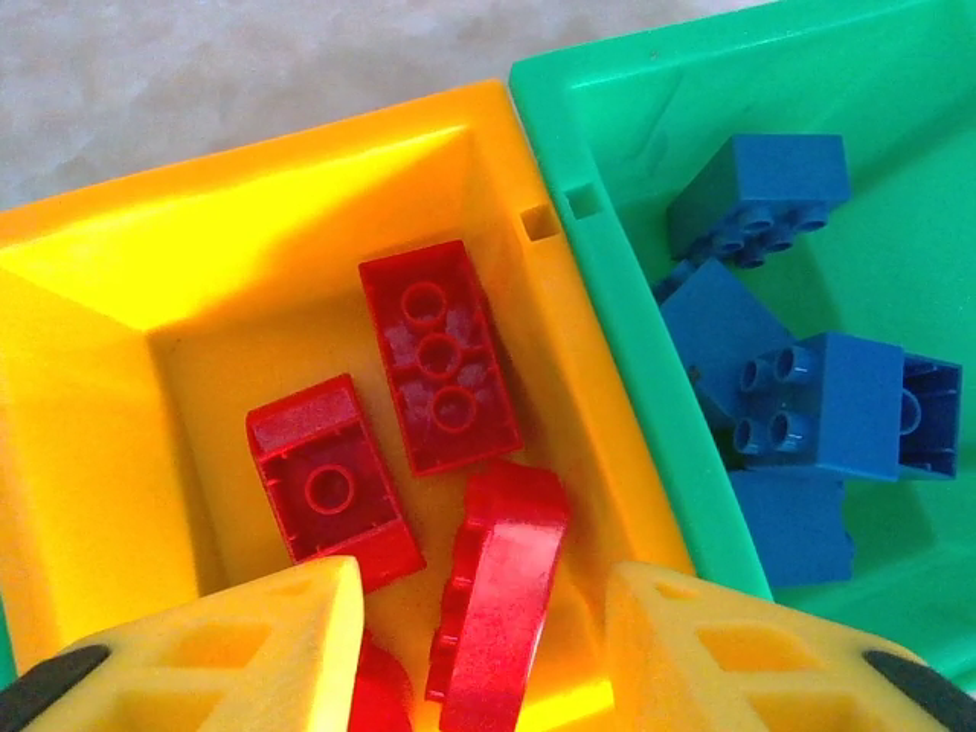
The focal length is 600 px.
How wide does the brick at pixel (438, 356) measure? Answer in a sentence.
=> The span of the brick at pixel (438, 356) from edge to edge is 3.2 cm.
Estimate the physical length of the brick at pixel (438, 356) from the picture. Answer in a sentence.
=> Lengthwise, the brick at pixel (438, 356) comes in at around 6.4 cm.
